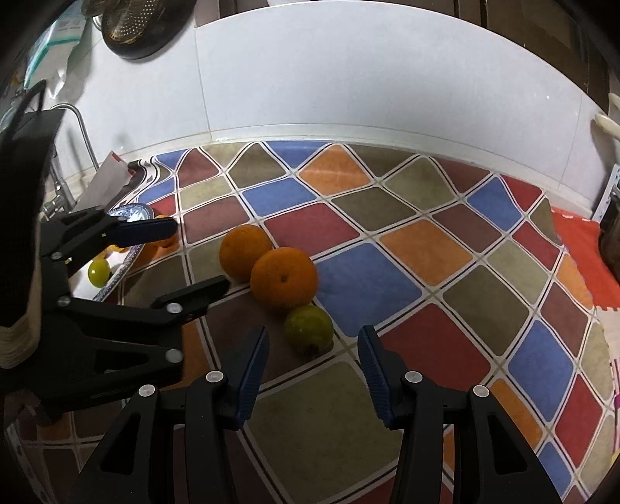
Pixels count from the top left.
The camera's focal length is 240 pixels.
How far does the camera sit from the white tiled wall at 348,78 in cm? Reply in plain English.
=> Its depth is about 22.8 cm.
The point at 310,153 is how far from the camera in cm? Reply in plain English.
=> Around 28.3 cm.
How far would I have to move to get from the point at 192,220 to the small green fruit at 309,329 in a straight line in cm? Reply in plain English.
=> I'd say 19.7 cm.
